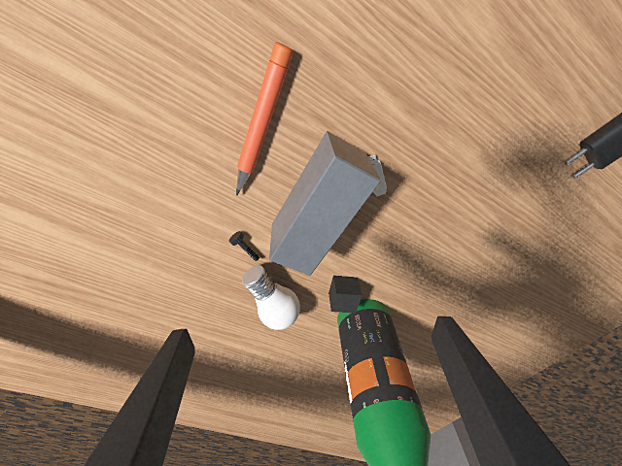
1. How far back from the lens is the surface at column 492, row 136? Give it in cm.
26.2 centimeters
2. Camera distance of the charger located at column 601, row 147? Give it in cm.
25.5 centimeters
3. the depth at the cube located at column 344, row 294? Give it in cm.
32.1 centimeters
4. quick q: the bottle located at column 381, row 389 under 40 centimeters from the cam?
Yes
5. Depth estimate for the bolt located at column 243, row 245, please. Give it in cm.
30.0 centimeters
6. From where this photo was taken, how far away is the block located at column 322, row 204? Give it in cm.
22.5 centimeters
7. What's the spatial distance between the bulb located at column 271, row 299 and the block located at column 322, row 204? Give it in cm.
13.1 centimeters
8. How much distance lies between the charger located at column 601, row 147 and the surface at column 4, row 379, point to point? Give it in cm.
72.6 centimeters
